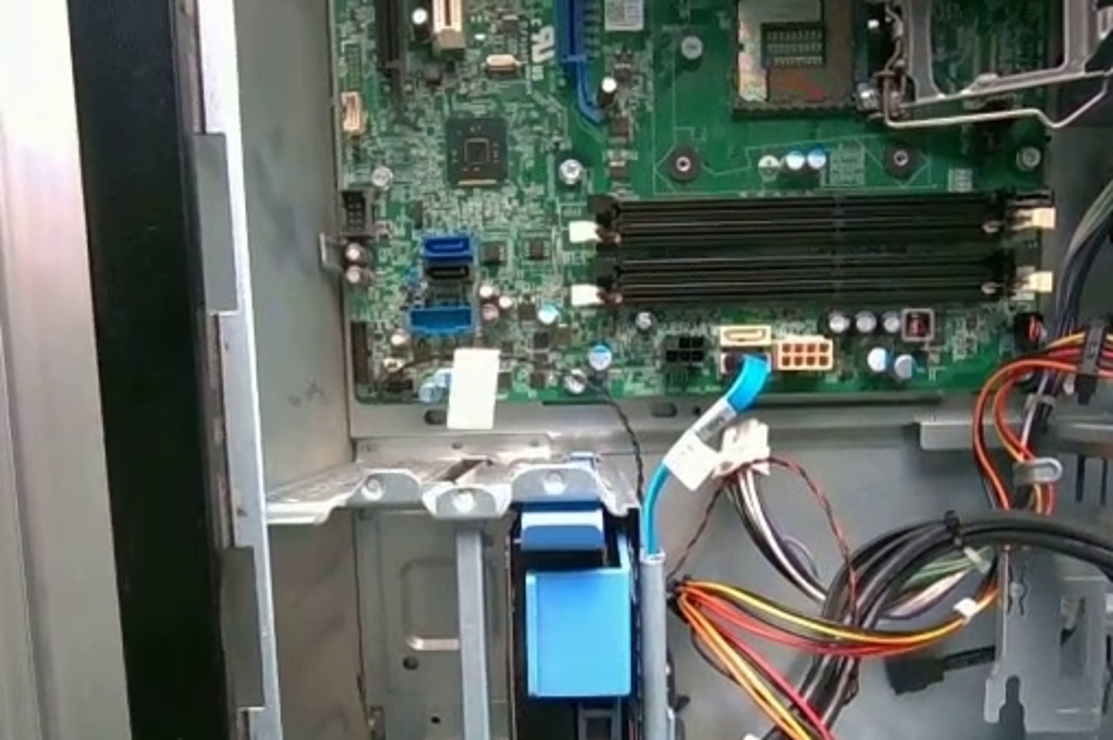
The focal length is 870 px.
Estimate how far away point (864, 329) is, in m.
0.293
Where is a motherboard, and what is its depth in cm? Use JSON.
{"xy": [627, 167], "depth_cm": 29.7}
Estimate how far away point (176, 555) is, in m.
0.157
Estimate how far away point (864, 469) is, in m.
0.323
